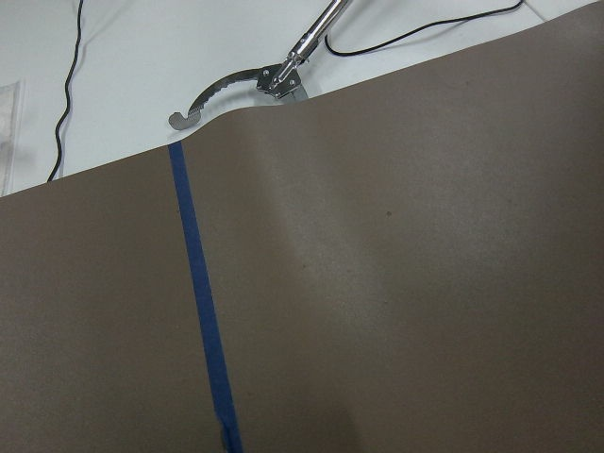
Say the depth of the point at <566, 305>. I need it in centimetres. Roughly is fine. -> Around 23 centimetres
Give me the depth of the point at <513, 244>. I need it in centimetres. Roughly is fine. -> Around 25 centimetres
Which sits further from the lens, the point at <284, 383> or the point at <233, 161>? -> The point at <233, 161>
